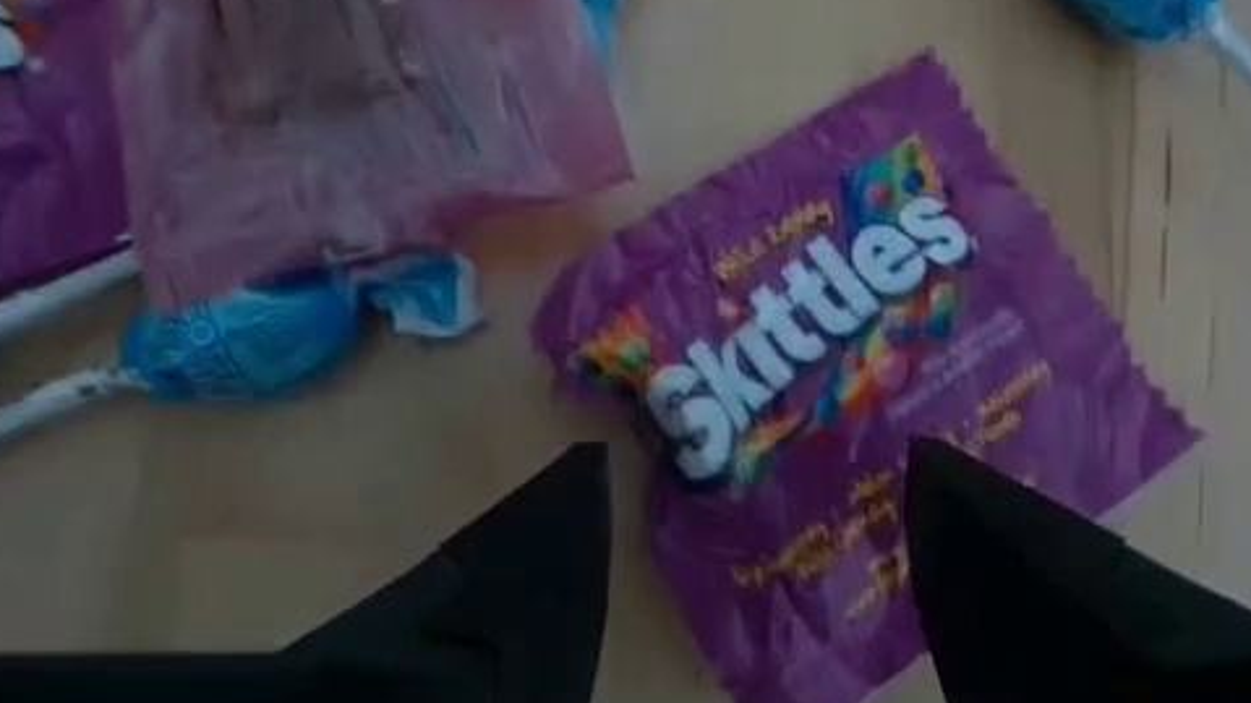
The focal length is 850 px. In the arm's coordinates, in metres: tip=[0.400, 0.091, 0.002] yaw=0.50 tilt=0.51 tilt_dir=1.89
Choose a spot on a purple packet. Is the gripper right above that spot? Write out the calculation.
Purple packet: at (839, 309)
Going straight down, the gripper lands at: (741, 478)
Offset right in the image: about 0.015 m
Offset up in the image: about 0.023 m
Image right, in the arm's axes = (cos(yaw), sin(yaw)) = (cos(0.50), sin(0.50)) = (0.878, 0.479)
Image up, in the arm's axes = (-sin(yaw), cos(yaw)) = (-0.479, 0.878)
Move = offset right * image right + offset up * image up = 0.015 * (0.878, 0.479) + 0.023 * (-0.479, 0.878) = (0.002, 0.027) m
Target = tip + move = (0.400, 0.091) + (0.002, 0.027) = (0.402, 0.118) m
Distance to move = sqrt(0.002^2 + 0.027^2) = 0.027 m
Lined up (within 0.02 m)? 0.027 >= 0.02, so no
